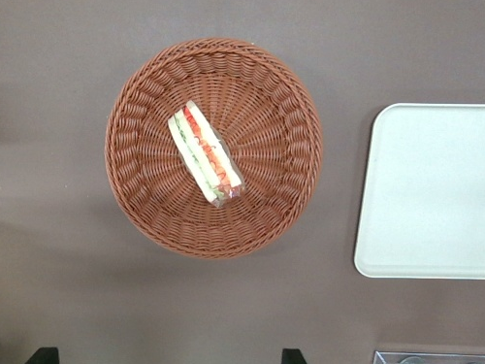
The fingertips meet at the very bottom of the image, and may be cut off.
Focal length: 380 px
Q: need to line up on the basket seen at <249, 96>, how much each way
[inches] A rough figure will do.
A: Right: 3 inches / up: 7 inches.
Q: What's the along-axis gap between the gripper tips and the basket seen at <249, 96>, in inches? A rough figure will do.
A: About 15 inches.
